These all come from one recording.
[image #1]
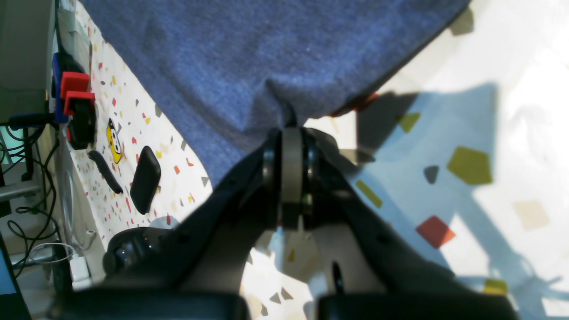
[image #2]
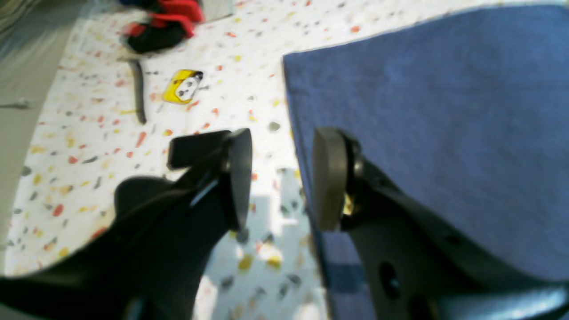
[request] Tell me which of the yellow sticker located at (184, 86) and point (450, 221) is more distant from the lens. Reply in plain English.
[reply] The more distant is the yellow sticker located at (184, 86).
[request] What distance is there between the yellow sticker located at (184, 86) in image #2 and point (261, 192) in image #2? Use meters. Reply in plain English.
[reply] It comes to 0.178 m.
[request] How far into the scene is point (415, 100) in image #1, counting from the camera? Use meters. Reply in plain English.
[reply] Looks like 0.096 m.
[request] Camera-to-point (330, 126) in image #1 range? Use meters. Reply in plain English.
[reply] I'd say 0.118 m.
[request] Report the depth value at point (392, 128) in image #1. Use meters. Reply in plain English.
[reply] I'd estimate 0.103 m.
